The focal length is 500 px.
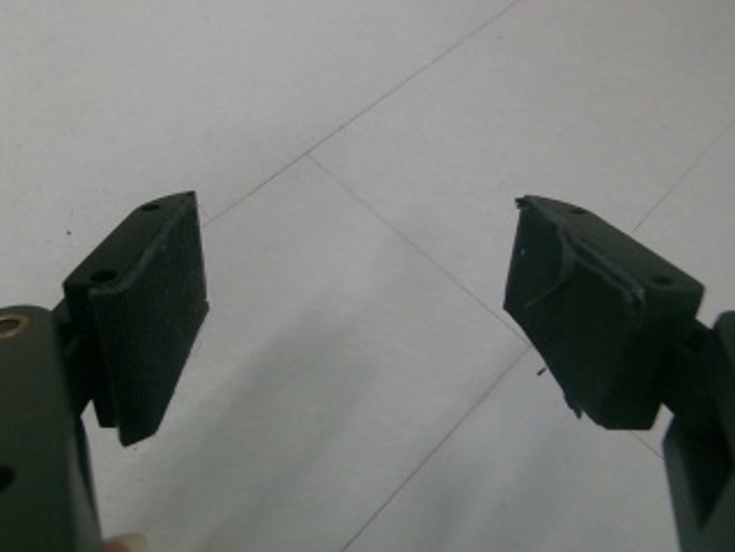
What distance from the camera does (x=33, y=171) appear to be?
0.157 m

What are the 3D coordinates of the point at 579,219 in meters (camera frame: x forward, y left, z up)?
(0.093, -0.038, 0.010)

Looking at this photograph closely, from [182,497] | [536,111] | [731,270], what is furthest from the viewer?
[536,111]

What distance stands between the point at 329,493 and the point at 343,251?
6.8 centimetres

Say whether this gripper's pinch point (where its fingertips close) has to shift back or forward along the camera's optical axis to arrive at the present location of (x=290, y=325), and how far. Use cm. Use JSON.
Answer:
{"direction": "forward", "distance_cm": 3.2}

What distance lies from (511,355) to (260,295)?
0.237 feet

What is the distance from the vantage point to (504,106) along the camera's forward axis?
0.184m

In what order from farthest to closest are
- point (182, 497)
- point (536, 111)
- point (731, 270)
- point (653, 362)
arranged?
1. point (536, 111)
2. point (731, 270)
3. point (182, 497)
4. point (653, 362)

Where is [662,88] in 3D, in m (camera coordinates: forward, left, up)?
(0.190, -0.107, 0.068)

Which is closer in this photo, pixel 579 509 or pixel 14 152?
pixel 579 509

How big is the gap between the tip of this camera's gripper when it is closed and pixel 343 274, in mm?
41

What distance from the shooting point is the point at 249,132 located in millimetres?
171

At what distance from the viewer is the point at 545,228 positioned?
93 mm

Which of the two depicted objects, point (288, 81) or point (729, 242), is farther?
point (288, 81)

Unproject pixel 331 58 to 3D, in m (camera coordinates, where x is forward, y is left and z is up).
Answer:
(0.190, 0.014, 0.083)

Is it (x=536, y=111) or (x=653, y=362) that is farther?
(x=536, y=111)

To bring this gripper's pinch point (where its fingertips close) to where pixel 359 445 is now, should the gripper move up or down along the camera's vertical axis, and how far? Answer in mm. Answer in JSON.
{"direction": "down", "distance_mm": 47}

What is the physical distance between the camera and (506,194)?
16.6 cm

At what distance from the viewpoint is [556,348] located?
93 millimetres

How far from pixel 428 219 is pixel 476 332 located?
3.9cm

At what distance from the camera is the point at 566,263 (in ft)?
0.287

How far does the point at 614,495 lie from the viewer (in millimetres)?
126

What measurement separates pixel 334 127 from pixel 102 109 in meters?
0.084

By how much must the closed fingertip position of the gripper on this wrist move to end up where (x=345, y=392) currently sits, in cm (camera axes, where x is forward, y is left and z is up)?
(2.5, 0.1, -3.5)

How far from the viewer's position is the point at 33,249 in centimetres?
14.3

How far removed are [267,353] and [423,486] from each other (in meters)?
0.053

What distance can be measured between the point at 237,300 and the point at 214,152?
0.185 feet
